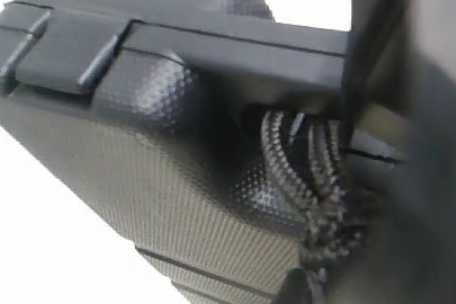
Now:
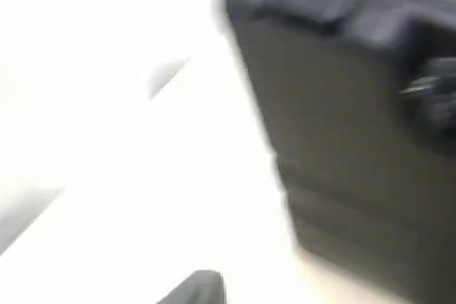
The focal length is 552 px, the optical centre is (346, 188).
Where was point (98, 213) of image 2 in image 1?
out of view
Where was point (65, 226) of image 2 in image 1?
out of view
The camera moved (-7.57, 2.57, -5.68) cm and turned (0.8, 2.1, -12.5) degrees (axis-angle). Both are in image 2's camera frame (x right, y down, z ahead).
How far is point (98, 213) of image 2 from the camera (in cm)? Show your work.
Same point in image 1: out of view, so can't triangulate
Depth by eye ≈ 45.2 cm
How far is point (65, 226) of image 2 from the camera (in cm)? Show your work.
Same point in image 1: out of view, so can't triangulate
Depth by eye ≈ 44.6 cm
